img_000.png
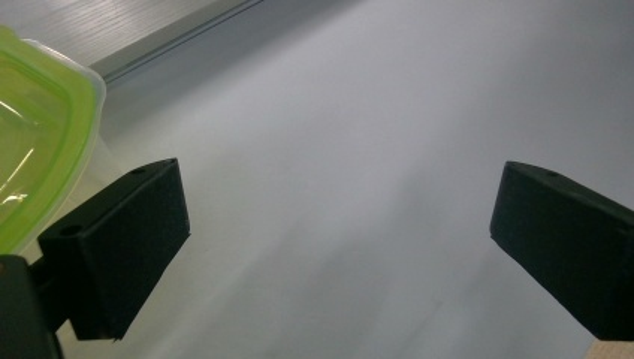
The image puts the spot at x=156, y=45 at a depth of 19.3 cm.
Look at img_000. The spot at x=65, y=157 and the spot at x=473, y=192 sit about 15.3 cm from each other.
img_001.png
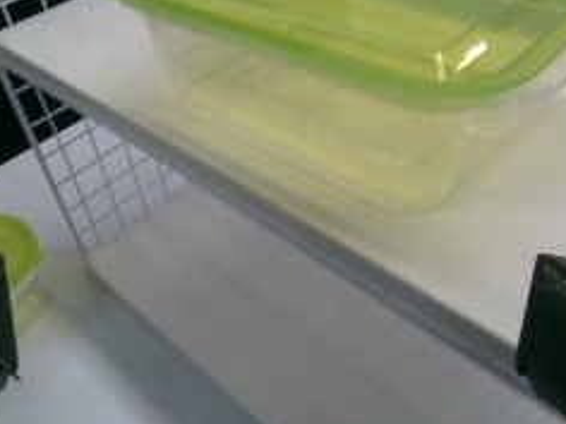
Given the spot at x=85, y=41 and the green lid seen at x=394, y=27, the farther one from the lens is the spot at x=85, y=41.
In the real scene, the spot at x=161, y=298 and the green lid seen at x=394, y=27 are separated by 24.7 cm, point to point.
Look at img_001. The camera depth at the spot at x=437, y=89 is 12.5 cm.
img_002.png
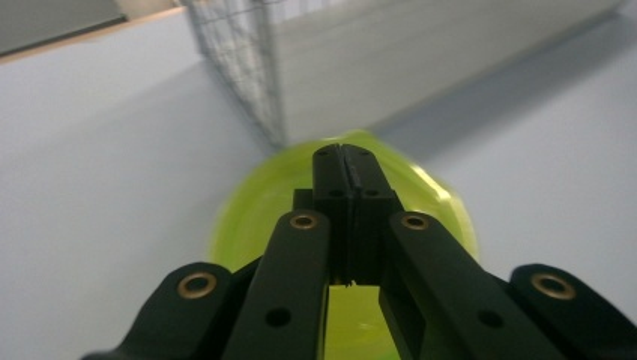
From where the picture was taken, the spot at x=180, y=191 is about 21.8 cm away.
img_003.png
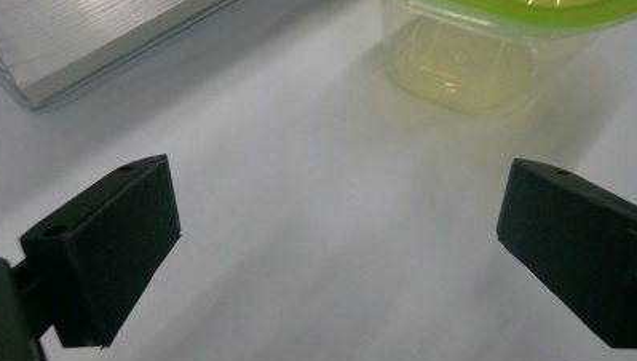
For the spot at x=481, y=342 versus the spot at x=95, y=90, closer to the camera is the spot at x=481, y=342.
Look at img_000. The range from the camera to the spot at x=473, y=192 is 14.8 cm.
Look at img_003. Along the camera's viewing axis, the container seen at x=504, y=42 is 18.0 cm out.
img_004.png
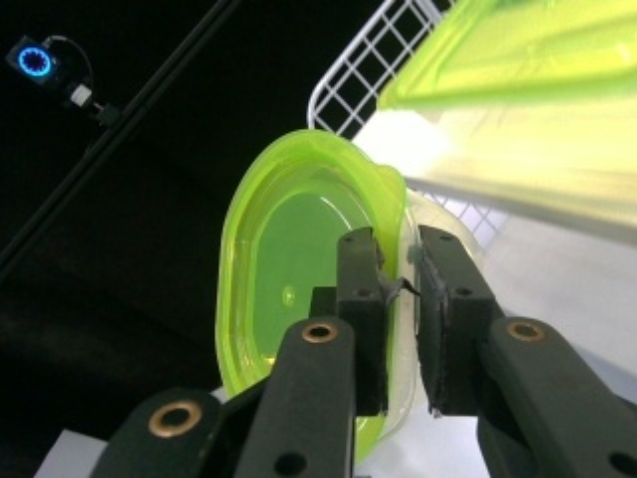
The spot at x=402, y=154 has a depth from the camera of 27.7 cm.
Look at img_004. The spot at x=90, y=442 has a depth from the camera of 129.1 cm.
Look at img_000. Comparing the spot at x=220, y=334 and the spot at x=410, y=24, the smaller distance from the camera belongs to the spot at x=220, y=334.
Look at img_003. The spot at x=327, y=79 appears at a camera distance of 17.2 cm.
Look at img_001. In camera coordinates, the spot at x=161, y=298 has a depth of 37.5 cm.
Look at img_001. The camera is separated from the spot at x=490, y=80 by 12.5 cm.
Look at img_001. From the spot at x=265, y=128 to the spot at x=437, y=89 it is 8.8 cm.
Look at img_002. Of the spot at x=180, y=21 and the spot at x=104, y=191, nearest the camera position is the spot at x=104, y=191.
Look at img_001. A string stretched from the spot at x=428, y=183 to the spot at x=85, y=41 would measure 19.6 cm.
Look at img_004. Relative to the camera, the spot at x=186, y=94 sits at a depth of 111.9 cm.
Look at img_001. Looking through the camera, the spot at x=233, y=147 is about 19.5 cm away.
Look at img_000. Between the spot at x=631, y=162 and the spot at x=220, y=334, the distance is 20.0 cm.
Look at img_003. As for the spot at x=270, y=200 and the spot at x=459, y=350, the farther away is the spot at x=270, y=200.
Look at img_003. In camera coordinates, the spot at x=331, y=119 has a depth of 16.0 cm.
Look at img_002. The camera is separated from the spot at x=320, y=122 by 23.1 cm.
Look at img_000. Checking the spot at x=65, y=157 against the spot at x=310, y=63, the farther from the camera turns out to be the spot at x=310, y=63.
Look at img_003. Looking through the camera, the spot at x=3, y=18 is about 17.9 cm away.
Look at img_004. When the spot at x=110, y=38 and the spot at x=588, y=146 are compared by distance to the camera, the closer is the spot at x=588, y=146.
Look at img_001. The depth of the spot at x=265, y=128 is 20.3 cm.
